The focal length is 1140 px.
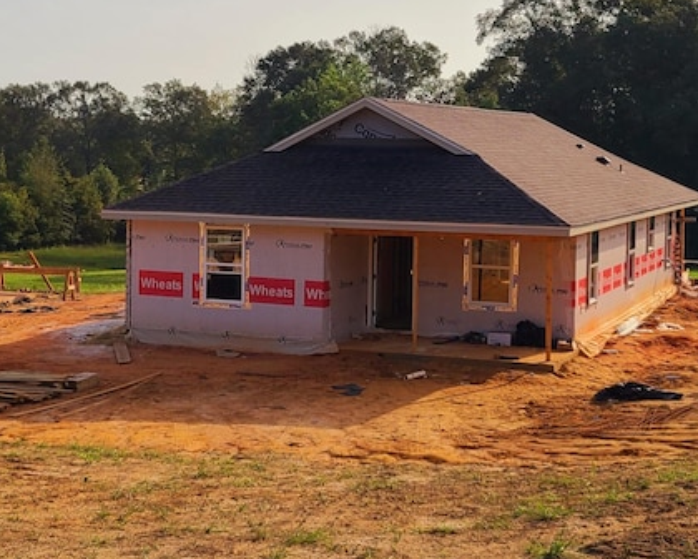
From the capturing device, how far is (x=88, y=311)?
27.4 m

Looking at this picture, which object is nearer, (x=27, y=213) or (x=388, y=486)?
(x=388, y=486)

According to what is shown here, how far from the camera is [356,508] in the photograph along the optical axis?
1010 centimetres

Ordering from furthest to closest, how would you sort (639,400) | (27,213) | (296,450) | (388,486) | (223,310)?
1. (27,213)
2. (223,310)
3. (639,400)
4. (296,450)
5. (388,486)

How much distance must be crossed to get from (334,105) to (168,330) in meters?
37.5

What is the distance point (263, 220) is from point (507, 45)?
4547 cm

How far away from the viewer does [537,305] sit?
20923mm

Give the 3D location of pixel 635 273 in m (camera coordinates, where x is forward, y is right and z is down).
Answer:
(26.61, 6.67, -0.14)

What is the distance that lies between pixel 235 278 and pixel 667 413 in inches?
349

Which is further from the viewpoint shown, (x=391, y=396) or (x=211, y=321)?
(x=211, y=321)

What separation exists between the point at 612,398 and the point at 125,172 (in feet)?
216

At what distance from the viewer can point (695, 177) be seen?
51.1 m

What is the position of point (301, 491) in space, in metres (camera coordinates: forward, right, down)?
(10.85, -0.45, 2.02)

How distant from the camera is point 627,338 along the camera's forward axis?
75.5 ft

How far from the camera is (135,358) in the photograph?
20549mm

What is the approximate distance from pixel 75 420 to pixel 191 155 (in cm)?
6343

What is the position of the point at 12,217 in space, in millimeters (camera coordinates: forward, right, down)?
(56347, -16670, -3087)

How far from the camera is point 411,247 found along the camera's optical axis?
23432mm

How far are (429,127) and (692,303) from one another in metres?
9.69

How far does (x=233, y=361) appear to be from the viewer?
20190mm

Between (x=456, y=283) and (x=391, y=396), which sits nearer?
(x=391, y=396)

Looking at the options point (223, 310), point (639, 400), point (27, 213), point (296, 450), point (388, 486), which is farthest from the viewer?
point (27, 213)

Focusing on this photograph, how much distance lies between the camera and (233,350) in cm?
2106
